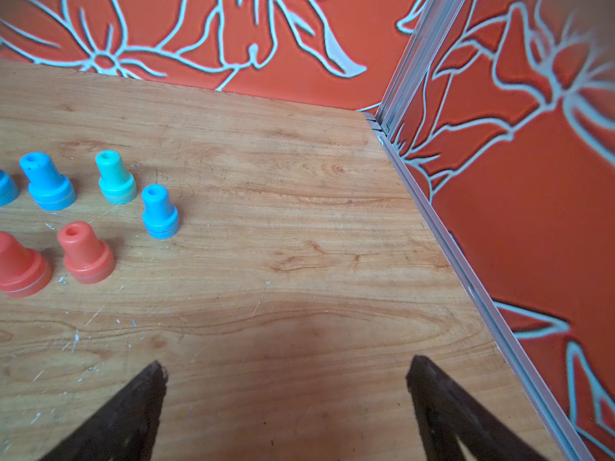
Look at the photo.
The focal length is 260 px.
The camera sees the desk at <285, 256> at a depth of 227mm.
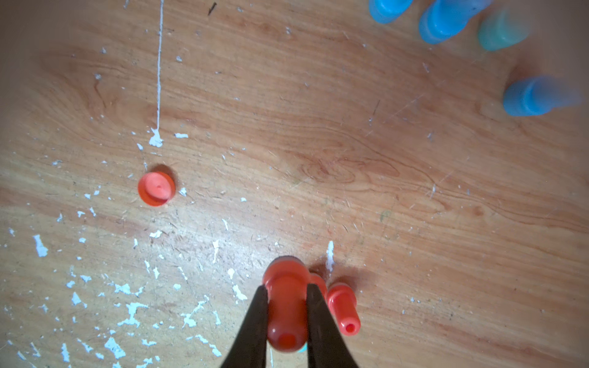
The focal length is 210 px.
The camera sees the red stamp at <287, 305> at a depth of 82mm.
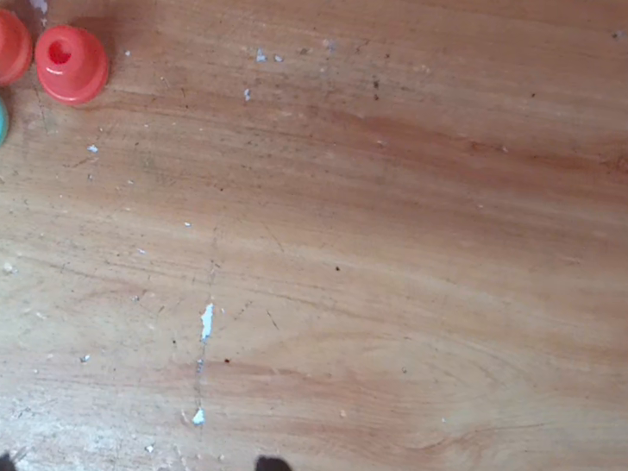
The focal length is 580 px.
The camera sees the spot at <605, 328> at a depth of 261mm.
